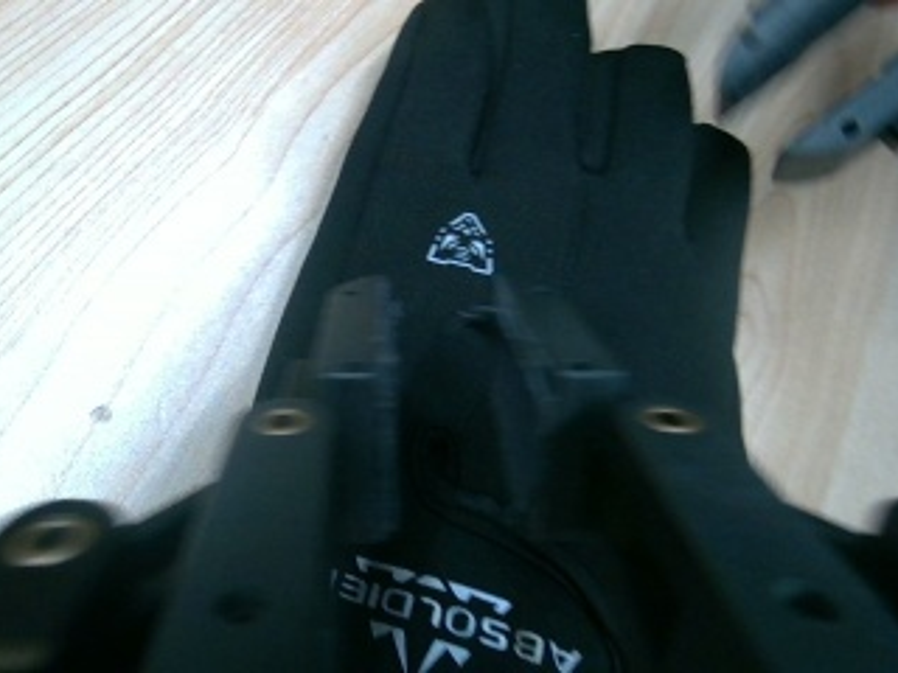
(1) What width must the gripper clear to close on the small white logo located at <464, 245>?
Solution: 1.2 centimetres
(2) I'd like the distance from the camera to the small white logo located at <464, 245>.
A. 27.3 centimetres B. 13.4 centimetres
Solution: B
